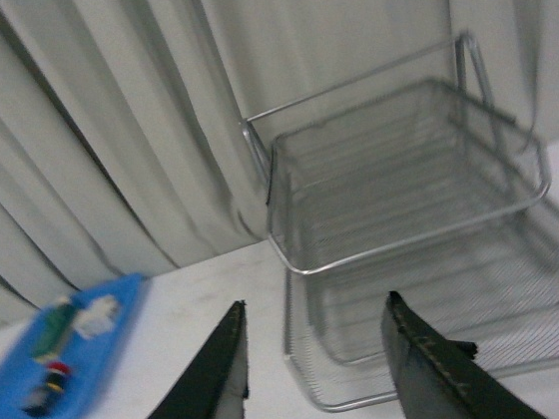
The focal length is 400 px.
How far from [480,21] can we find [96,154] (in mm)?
630

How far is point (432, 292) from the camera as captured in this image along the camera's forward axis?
1.584ft

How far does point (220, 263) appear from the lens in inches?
28.01

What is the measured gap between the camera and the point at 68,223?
0.743 meters

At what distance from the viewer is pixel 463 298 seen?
1.501 ft

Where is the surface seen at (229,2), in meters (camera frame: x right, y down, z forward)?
(-0.072, -0.294, 0.565)

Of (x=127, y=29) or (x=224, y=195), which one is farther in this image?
(x=224, y=195)

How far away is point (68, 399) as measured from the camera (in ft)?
1.854

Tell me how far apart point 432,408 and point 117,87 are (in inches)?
25.31

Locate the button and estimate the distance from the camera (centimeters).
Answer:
[48, 388], 56.8 centimeters

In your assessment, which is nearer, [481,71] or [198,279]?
[481,71]

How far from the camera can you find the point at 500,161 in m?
0.434

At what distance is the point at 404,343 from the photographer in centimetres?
8.4

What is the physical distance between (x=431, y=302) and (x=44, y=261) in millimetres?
750

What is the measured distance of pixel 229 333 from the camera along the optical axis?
8.4 centimetres

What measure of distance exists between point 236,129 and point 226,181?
97mm

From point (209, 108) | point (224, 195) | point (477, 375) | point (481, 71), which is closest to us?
point (477, 375)

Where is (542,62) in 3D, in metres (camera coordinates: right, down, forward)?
(0.406, -0.228, 0.629)

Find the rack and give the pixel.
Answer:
(404, 223)
